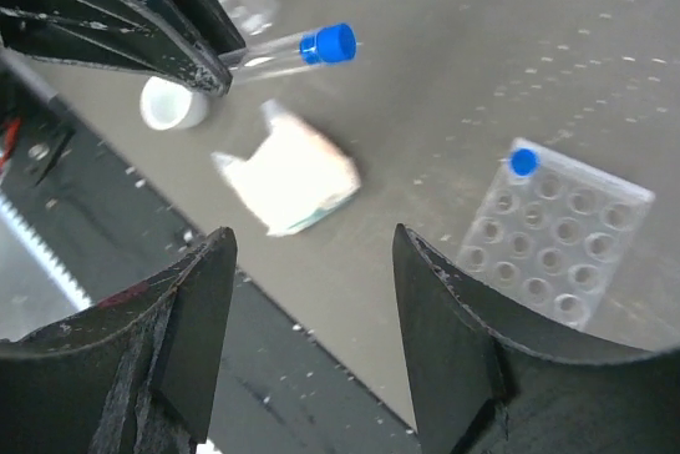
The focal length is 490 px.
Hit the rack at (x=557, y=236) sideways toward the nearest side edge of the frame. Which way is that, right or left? Right
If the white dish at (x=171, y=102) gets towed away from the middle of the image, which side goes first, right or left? Left
